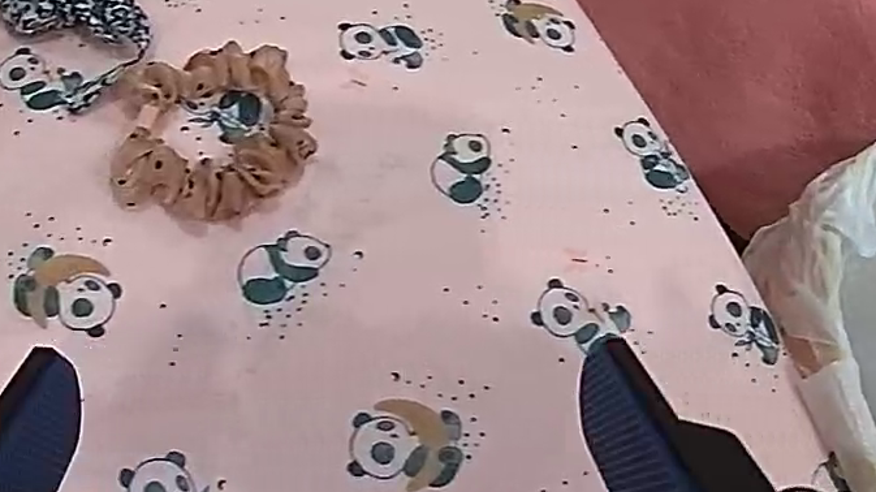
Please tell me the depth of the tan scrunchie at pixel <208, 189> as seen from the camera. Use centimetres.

It's roughly 26.9 centimetres from the lens.

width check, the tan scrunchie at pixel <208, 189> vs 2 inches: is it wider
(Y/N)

Y

